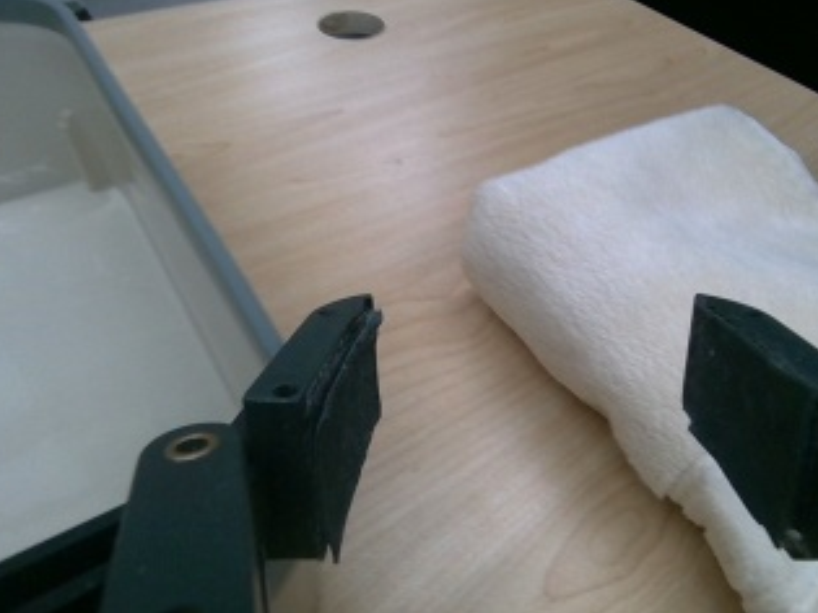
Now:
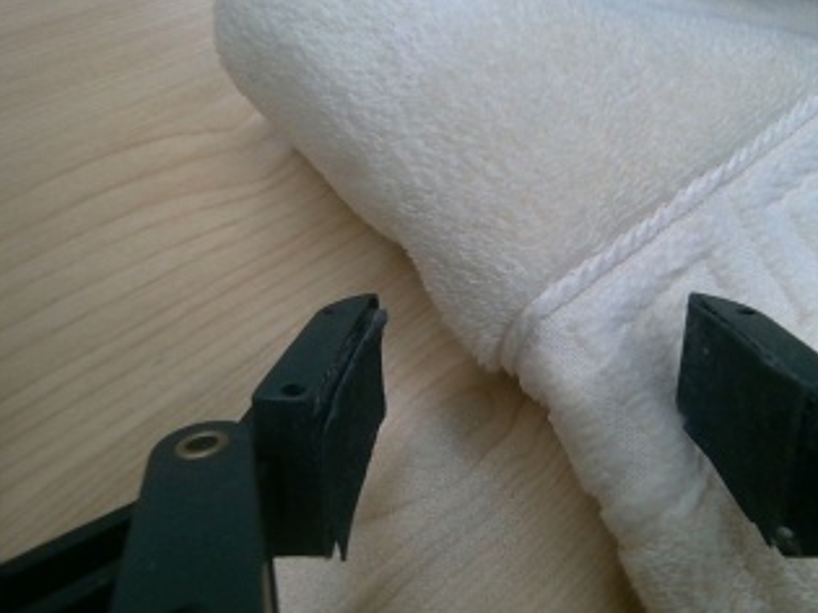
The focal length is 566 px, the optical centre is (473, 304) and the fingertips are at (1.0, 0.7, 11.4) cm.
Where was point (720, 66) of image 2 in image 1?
[814, 308]
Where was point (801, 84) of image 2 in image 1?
out of view
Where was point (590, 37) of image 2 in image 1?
[730, 286]
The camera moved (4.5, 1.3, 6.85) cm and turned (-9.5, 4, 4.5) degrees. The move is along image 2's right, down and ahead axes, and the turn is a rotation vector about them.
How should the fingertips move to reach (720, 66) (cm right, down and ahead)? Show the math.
In image 1: (814, 308)
Lens distortion: small
With the camera's turn undone = (814, 308) rotated by (9.5, -4, -4.5) degrees = (763, 190)
Parallax in y = 190 − 66 = 124 px
Pixels from centre = 190 − 304 = -114 px
Depth = (focal length × move down − pixels from centre × move ahead) / parallax = (566 × 1.3 − (-114) × 6.85) / 124 = (735.8 − (-780.9)) / 124 = 1516.7 / 124 = 12.2 cm
Right of the camera = (x − centre x) × depth / focal length = (720 − 473) × 12.2 / 566 = 5.3 cm
Down from the camera = (y − centre y) × depth / focal length = (66 − 304) × 12.2 / 566 = -5.1 cm
Offset = (right, down, depth) − fingertips = (5.3, -5.1, 12.2) − (1.0, 0.7, 11.4) = (4.3, -5.8, 0.8) cm
Between the fingers? no
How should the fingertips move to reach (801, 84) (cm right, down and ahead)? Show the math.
In image 1: out of view, so can't triangulate
Depth ≈ 13.4 cm
Right of the camera ≈ 7.9 cm
Down from the camera ≈ -5.3 cm
Offset = (right, down, depth) − fingertips = (7.9, -5.3, 13.4) − (1.0, 0.7, 11.4) = (6.9, -6.0, 2.0) cm
Between the fingers? no
